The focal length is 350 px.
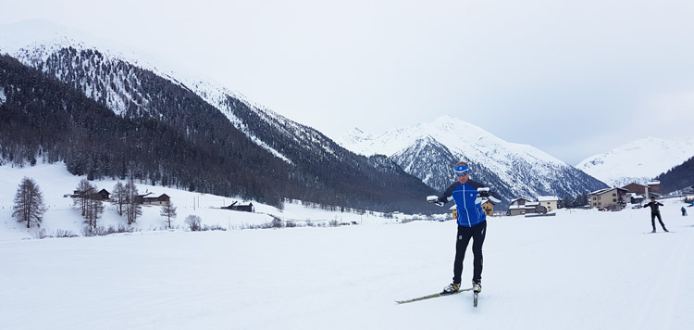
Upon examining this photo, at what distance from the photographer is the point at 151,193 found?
243 ft

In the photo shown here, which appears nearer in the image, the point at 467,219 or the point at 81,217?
the point at 467,219

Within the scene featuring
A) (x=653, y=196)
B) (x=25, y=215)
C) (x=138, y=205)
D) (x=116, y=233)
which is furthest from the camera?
(x=138, y=205)

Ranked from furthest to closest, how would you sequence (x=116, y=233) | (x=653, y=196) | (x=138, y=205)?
(x=138, y=205) > (x=116, y=233) > (x=653, y=196)

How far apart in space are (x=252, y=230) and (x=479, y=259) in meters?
27.0

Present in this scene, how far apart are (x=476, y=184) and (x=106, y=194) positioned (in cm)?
7907

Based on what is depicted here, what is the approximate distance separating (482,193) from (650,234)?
48.9 feet

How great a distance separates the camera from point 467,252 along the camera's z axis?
1171cm

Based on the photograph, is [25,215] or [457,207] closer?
[457,207]

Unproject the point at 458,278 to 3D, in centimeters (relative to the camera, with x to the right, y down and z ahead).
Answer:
(185, 188, 582)

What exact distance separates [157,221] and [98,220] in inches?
306

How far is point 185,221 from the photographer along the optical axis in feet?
177

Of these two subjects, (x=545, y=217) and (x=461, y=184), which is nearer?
(x=461, y=184)

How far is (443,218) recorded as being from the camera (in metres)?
65.5

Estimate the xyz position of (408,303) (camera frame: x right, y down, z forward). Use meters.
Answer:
(0.93, 2.09, 5.30)

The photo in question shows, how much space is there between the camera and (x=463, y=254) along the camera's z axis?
19.2 feet

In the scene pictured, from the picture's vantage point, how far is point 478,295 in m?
5.79

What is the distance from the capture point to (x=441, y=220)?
60.8 metres

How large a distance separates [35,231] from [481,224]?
189 ft

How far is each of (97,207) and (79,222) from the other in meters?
3.12

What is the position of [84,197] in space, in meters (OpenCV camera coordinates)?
(-38.86, 4.87, 52.06)

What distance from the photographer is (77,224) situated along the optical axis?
49812 mm

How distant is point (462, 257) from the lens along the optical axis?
5.87m
